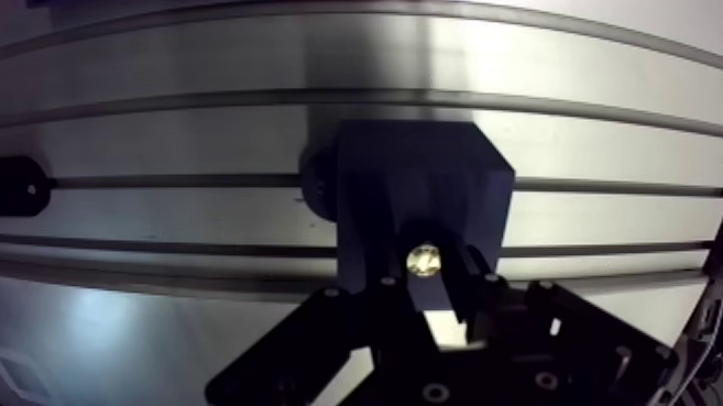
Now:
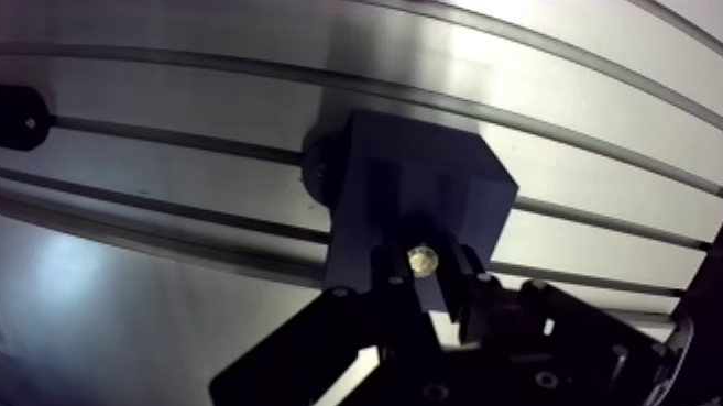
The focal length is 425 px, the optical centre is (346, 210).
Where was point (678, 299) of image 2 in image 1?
[707, 251]
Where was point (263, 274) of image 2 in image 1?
[281, 297]
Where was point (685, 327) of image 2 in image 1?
[719, 277]
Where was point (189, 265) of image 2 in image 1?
[208, 300]
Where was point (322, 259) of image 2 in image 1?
[334, 272]
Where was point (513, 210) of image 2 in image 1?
[515, 193]
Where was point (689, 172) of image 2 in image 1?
[694, 119]
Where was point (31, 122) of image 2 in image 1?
[32, 189]
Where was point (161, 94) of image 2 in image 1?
[147, 140]
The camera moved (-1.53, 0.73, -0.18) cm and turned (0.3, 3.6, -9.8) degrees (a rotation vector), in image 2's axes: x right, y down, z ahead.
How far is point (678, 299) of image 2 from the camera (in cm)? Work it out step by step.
Match in image 1: (707, 251)
Lens distortion: too large to triangulate
Estimated depth ≈ 29.0 cm
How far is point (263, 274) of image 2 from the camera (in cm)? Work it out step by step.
Match in image 1: (281, 297)
Lens distortion: small
Without the rotation = (281, 297) rotated by (-0.3, -3.6, 9.8) degrees = (239, 286)
Disparity in x = 239 - 263 = -24 px
Pixels from centre = 239 - 346 = -107 px
Depth = (focal length * move right - pixels from centre * move ahead) / disparity = (425 * (-1.53) - (-107) * (-0.18)) / (-24) = (-650.25 - 19.26) / (-24) = -669.51 / (-24) = 27.9 cm
